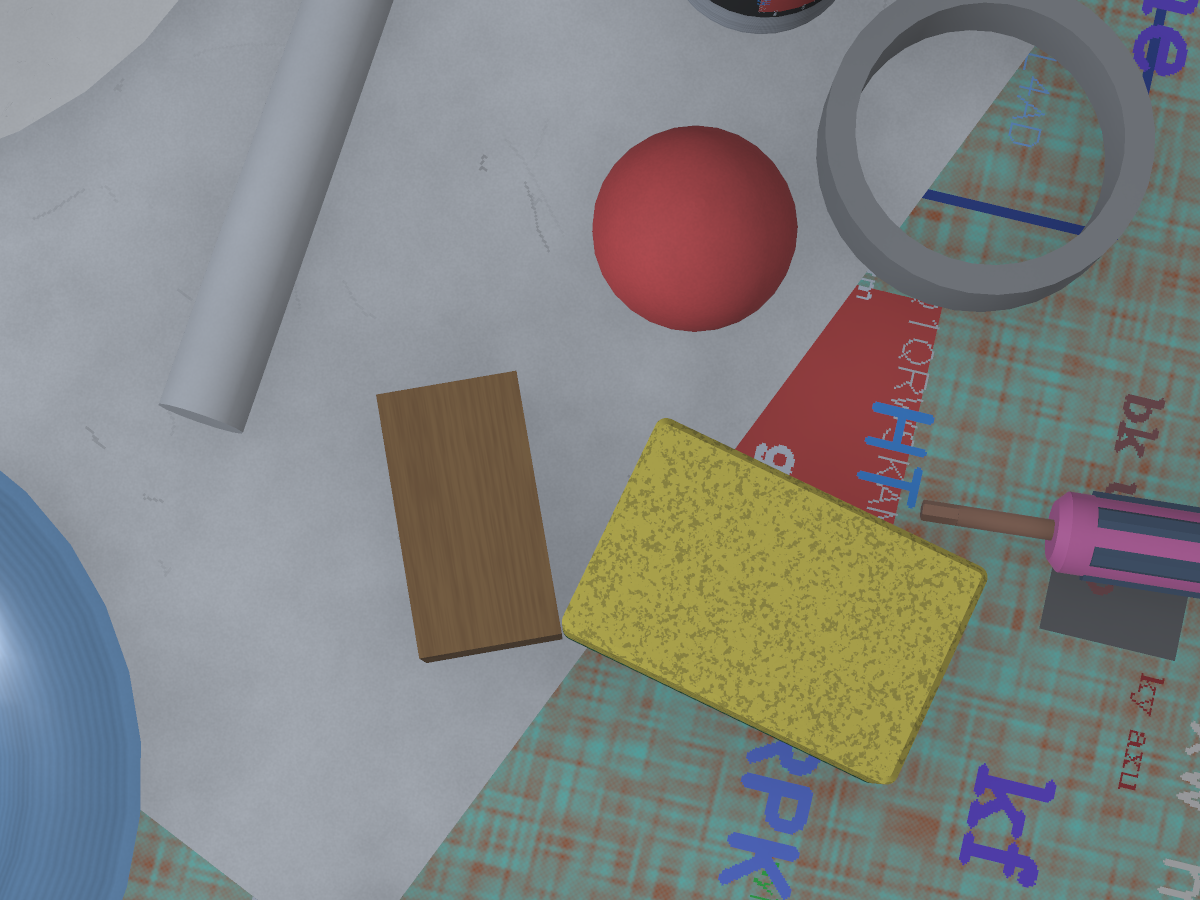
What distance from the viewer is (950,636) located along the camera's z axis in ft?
1.929

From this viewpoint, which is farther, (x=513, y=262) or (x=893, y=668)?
(x=513, y=262)

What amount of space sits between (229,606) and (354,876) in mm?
83

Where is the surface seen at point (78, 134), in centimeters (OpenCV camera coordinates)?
(-15.2, -9.2, 64.2)

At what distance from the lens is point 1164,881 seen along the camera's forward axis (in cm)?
61.6

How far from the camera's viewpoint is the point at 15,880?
1.978 ft

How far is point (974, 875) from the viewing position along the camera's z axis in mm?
616

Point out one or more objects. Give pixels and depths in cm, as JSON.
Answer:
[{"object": "block", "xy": [468, 517], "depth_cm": 59.9}]

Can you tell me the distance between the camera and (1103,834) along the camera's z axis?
618 mm

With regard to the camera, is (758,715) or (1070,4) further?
(1070,4)

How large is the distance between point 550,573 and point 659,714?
2.22 inches

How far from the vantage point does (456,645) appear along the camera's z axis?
594 mm

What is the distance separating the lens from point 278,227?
0.614m

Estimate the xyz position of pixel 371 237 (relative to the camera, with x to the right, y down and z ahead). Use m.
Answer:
(-0.066, -0.062, 0.639)

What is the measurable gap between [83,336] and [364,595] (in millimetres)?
111

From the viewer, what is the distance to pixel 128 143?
64.2 cm

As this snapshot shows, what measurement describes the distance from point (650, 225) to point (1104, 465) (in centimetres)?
15.3
